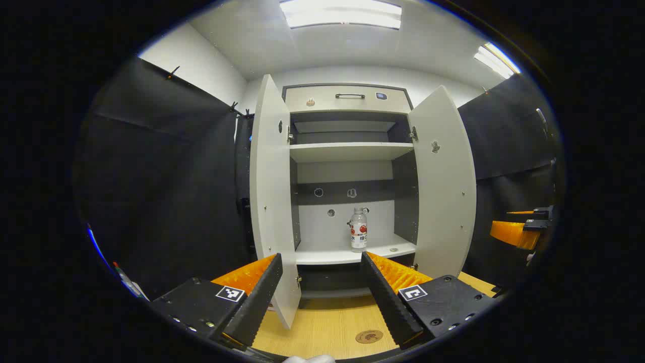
**Question:** How far is pixel [288, 99] from where the picture was taken? Round it.
**Answer:** That's 51 cm.

**Question:** Is pixel [373, 231] farther from the camera than pixel [354, 290]? Yes or no?
**Answer:** yes

**Question:** which of pixel [362, 65] and pixel [265, 222] does the camera see from farther away
**Answer:** The farther one is pixel [362, 65].

**Question:** Estimate the real-world distance between pixel [362, 65] and pixel [288, 99]. Round it.
**Answer:** Best guess: 191 cm.

**Question:** Depth reading at pixel [404, 160]? Round it.
**Answer:** The depth is 62 cm.

**Question:** Tell me how far it is between pixel [354, 290] and pixel [373, 231]. Round it.
**Answer:** Best guess: 35 cm.

**Question:** How far does the camera sit from pixel [265, 107]? Round it.
**Answer:** I'd say 28 cm.

**Question:** Can you estimate how far pixel [404, 160] is from pixel [265, 107]? Round it.
**Answer:** ~57 cm

